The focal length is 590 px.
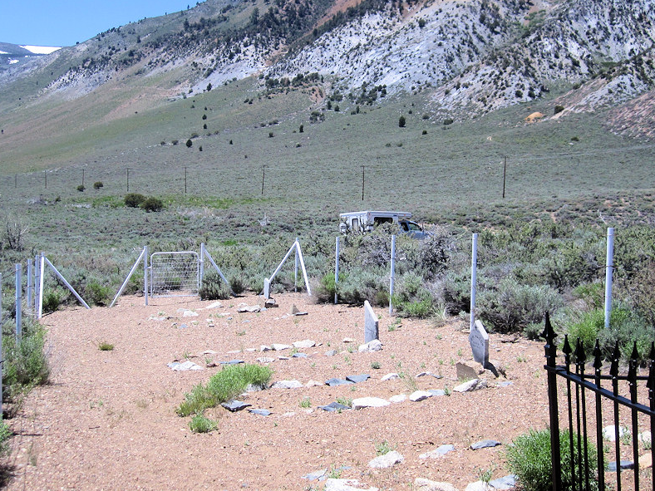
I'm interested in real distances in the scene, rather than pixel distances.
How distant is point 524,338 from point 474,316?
824 millimetres

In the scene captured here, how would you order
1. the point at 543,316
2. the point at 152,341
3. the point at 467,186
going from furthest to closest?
1. the point at 467,186
2. the point at 152,341
3. the point at 543,316

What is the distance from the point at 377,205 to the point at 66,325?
32.0 m

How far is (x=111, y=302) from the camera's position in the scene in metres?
15.7

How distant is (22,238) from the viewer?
27.8m

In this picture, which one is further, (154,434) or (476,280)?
(476,280)

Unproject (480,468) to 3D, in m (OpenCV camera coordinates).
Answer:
(1.18, 1.71, 4.56)

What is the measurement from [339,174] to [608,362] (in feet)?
165

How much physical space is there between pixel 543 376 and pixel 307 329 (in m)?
5.49

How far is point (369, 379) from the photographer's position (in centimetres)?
754

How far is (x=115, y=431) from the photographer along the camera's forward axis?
235 inches

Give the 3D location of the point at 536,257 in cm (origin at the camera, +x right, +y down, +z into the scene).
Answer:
(464, 26, 1306)

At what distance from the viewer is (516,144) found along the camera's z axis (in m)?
58.1

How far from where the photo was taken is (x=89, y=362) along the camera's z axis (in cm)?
924

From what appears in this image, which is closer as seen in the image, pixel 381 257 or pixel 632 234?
pixel 632 234

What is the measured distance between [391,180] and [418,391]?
47.2 metres

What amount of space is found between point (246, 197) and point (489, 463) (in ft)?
153

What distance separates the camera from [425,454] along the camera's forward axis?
195 inches

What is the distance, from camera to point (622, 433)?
15.6ft

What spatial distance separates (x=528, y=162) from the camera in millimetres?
52467

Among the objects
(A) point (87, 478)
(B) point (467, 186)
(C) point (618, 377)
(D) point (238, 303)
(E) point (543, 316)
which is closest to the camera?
(C) point (618, 377)

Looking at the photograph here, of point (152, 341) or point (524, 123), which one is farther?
point (524, 123)

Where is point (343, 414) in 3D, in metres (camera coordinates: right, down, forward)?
(0.17, 1.75, 6.19)
